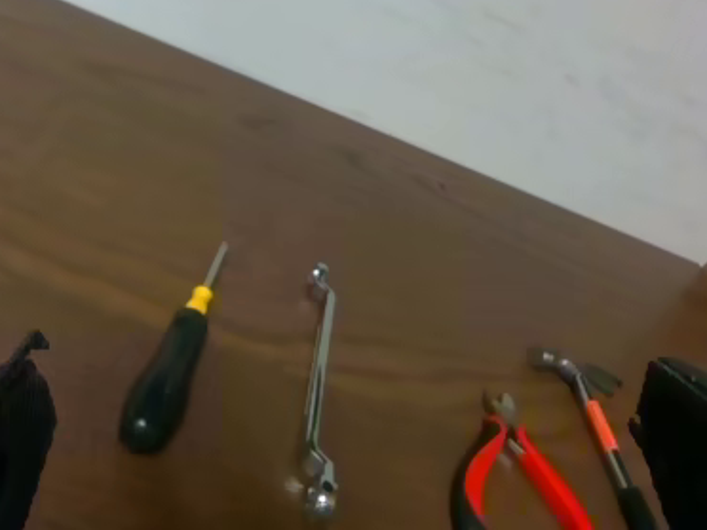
Which way would you flick the wrench @ x=320, y=485, right or left from the camera's view, to shrink its gap to the black-and-yellow screwdriver @ x=156, y=403?
Answer:
left
With the camera turned upside down around its lens axis, which side of the black-and-yellow screwdriver @ x=156, y=403 would the wrench @ x=320, y=485 be on, right or left?
Answer:
left
